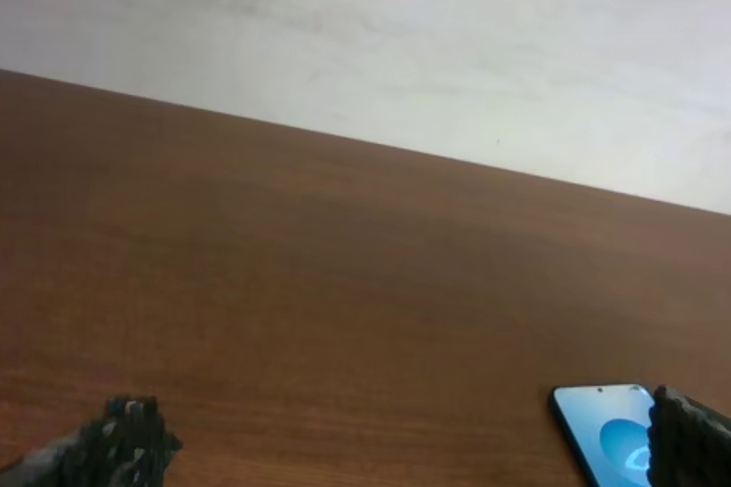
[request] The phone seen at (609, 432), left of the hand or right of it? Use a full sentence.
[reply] From the hand's current position, the phone seen at (609, 432) is to the right.
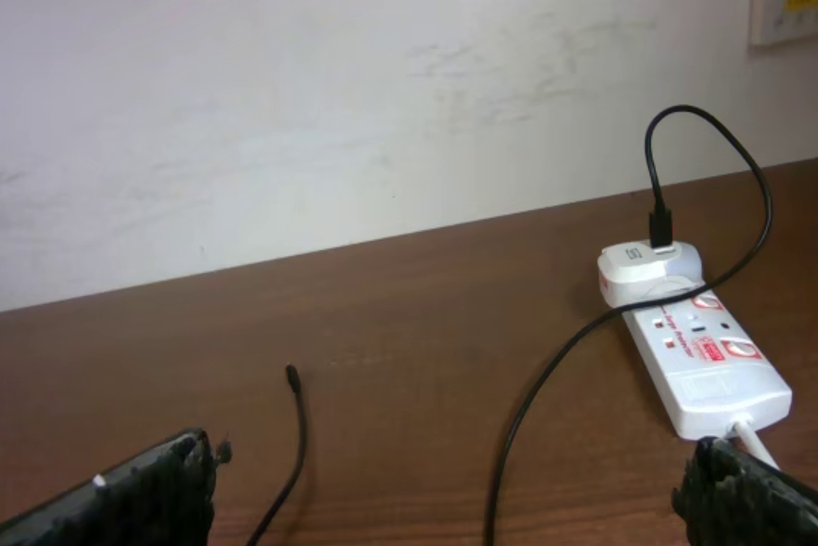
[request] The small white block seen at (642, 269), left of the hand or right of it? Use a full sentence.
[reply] From the hand's current position, the small white block seen at (642, 269) is to the right.
